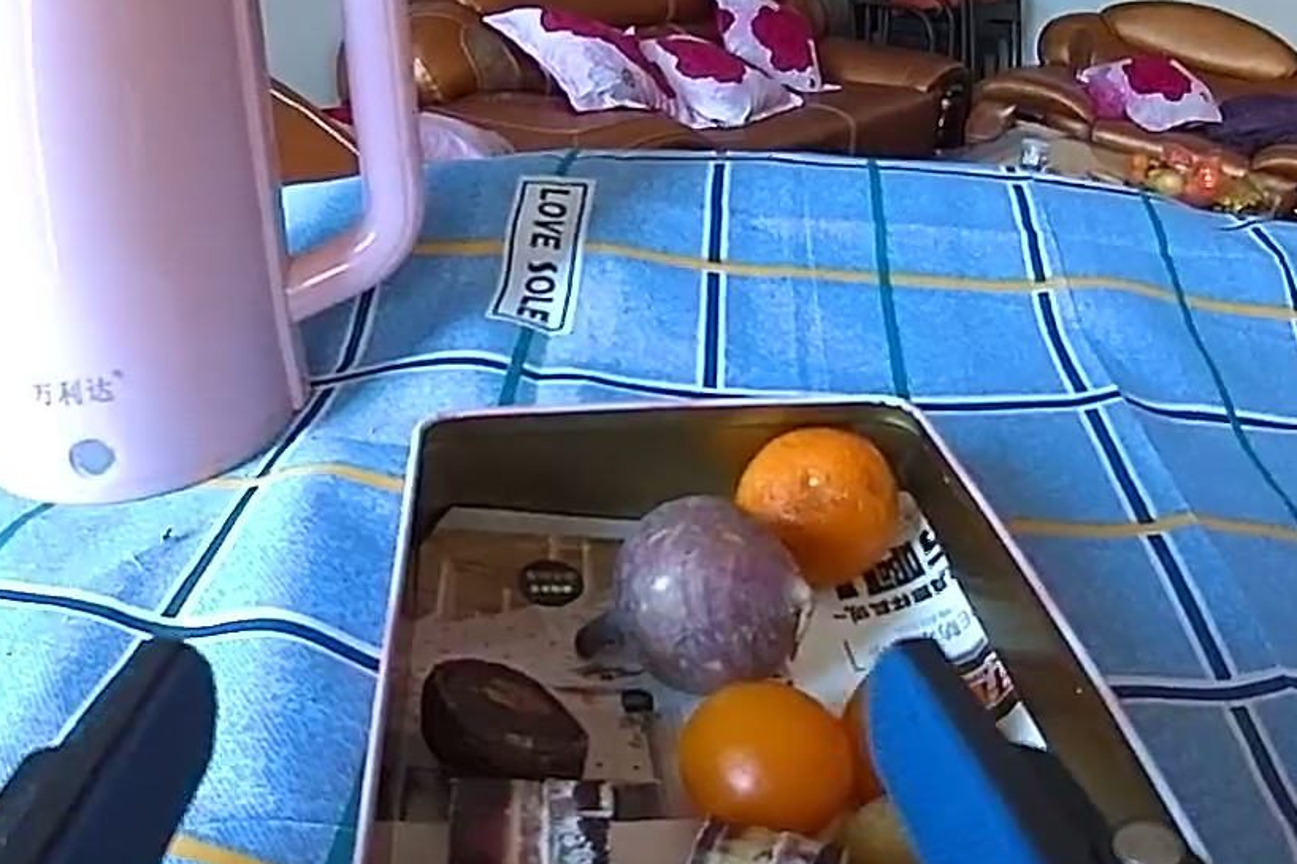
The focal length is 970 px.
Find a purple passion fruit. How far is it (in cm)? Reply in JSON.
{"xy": [709, 593], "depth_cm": 21.1}
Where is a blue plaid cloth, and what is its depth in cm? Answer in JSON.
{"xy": [883, 324], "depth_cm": 39.6}
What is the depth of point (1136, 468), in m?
0.308
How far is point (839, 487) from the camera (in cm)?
25.6
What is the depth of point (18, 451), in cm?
31.0
